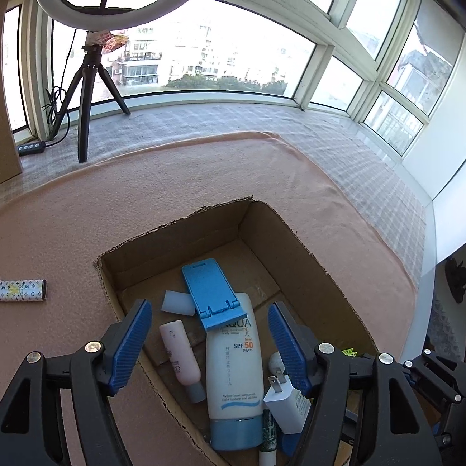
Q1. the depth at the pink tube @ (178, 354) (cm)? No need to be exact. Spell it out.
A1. sixteen centimetres

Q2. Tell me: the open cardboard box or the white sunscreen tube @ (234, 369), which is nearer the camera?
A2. the white sunscreen tube

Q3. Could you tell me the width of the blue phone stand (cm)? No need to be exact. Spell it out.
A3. four centimetres

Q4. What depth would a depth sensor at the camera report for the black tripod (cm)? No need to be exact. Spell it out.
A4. twenty-four centimetres

